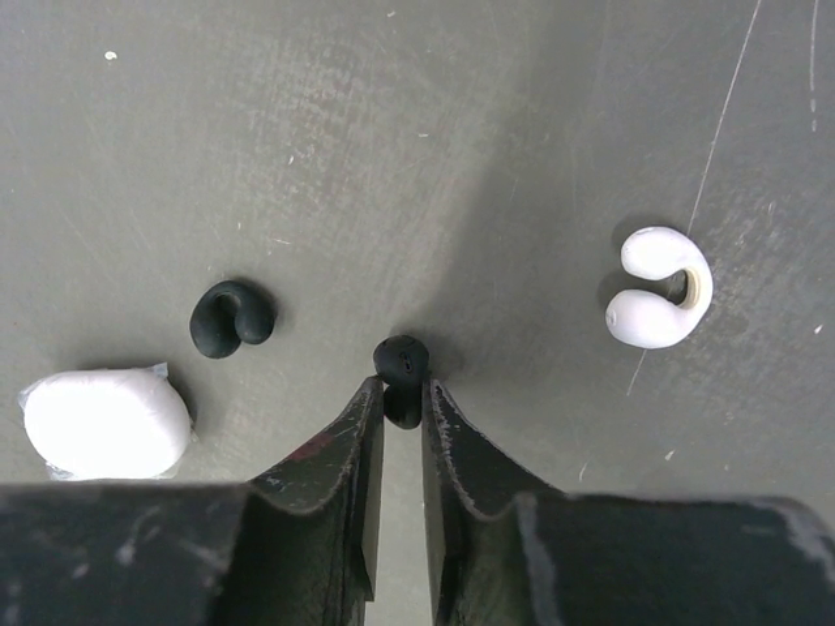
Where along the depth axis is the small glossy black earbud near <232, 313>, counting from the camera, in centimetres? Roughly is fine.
~16 centimetres
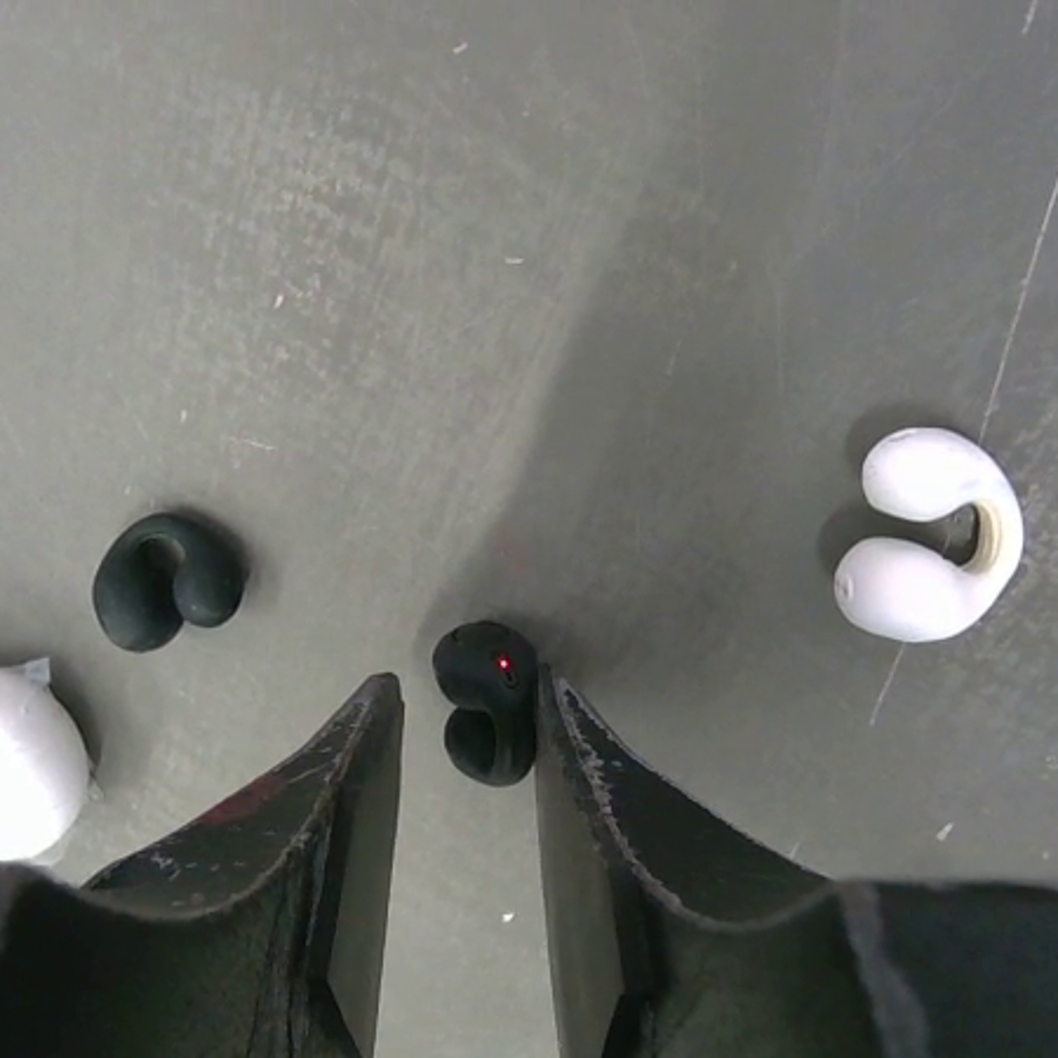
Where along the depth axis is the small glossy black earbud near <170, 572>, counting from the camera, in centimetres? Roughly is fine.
~16 centimetres
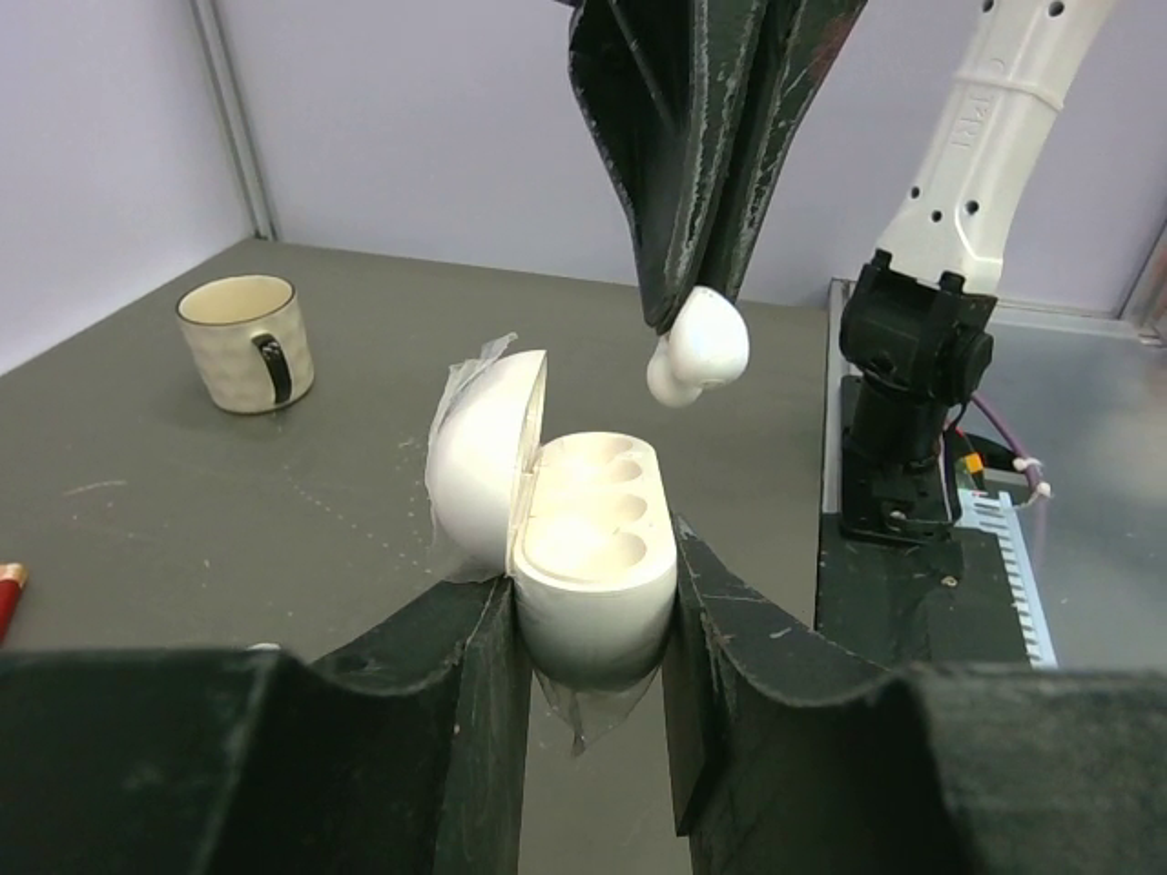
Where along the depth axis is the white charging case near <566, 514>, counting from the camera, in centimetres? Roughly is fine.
~11 centimetres
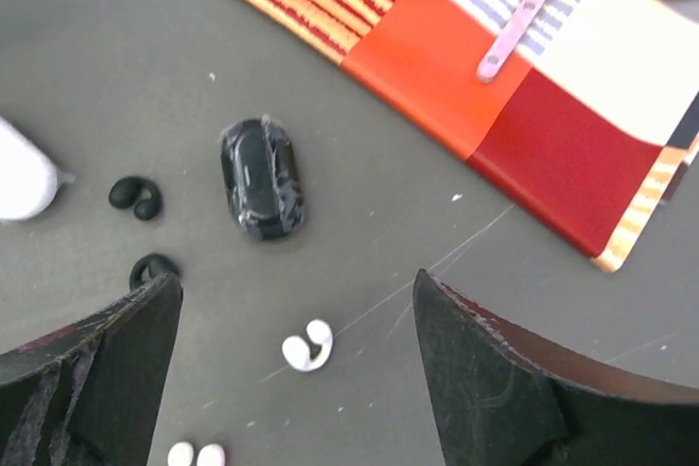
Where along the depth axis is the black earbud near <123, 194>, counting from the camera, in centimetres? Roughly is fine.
~25 centimetres
